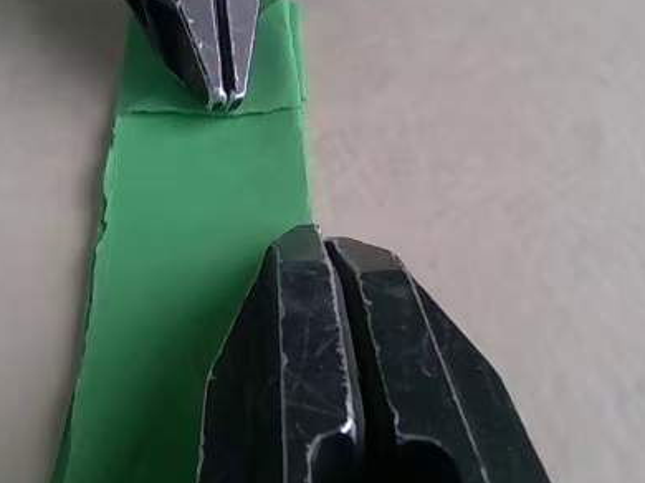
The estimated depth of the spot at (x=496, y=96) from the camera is 134 millimetres.
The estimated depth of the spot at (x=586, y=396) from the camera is 101 millimetres.
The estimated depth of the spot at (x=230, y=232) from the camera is 111 millimetres.
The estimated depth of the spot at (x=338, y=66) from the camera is 138 millimetres.
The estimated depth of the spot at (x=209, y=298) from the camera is 103 millimetres.
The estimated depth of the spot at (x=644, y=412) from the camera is 100 millimetres.
